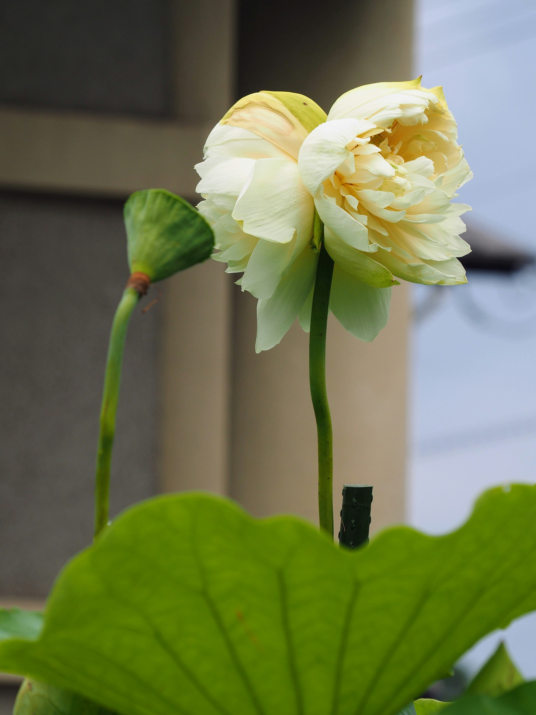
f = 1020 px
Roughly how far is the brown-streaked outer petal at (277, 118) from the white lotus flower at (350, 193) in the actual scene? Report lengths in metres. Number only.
0.070
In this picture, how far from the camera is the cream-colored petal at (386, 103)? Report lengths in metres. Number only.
0.642
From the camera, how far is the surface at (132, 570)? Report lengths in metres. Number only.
0.450
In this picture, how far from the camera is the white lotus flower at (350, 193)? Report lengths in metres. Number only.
0.657
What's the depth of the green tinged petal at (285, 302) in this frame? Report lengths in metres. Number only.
0.697
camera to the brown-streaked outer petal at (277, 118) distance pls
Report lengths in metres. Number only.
0.666
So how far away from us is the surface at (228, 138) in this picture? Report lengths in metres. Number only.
0.662
